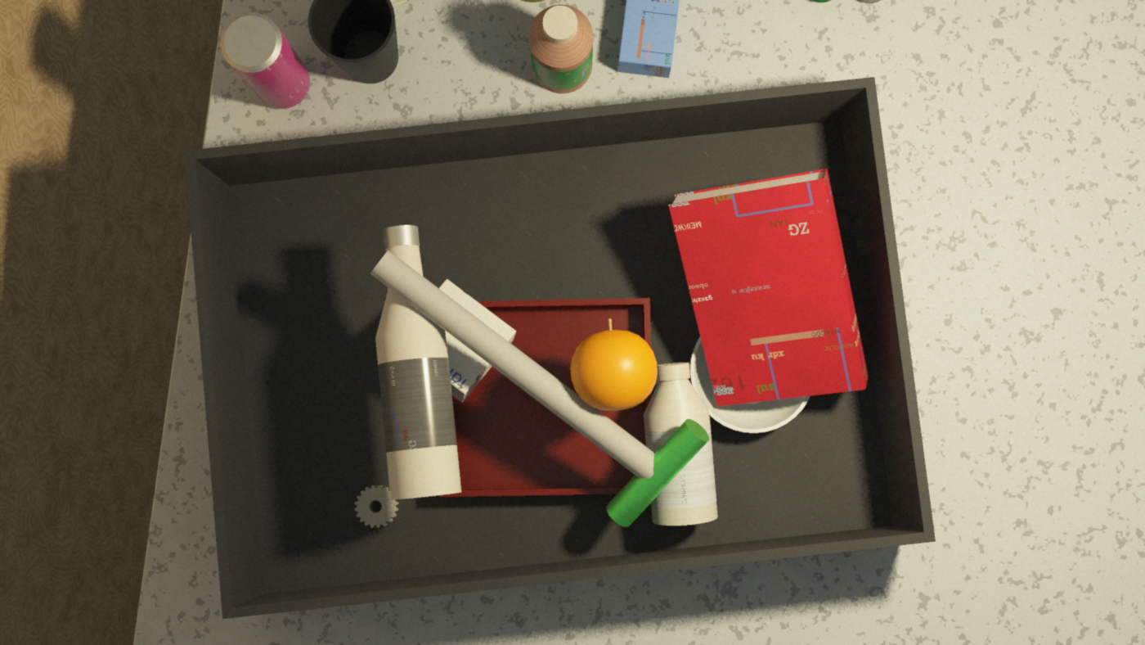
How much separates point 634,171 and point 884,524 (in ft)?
1.32

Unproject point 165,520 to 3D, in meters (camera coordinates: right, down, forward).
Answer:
(-0.377, 0.184, 1.286)

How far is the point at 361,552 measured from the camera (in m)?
1.28

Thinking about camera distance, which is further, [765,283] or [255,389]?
[255,389]

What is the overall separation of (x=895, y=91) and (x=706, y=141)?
18.7 cm

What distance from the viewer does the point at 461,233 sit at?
4.288ft

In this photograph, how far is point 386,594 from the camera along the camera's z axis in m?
1.16

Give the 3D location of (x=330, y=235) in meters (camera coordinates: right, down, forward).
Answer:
(-0.229, -0.082, 1.308)

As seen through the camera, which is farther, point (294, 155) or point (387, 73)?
point (387, 73)

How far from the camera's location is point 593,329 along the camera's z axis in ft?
4.25

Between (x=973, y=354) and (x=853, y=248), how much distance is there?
5.88 inches

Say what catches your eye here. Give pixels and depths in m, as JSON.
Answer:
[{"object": "cup", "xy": [356, 36], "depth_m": 1.325}, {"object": "hammer", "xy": [553, 394], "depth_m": 1.174}]

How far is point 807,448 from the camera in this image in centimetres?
128.5

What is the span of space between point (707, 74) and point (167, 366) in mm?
976

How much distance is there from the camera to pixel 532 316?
1.30 m

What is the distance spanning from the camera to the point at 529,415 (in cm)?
128.7

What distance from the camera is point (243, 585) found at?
120.4 cm
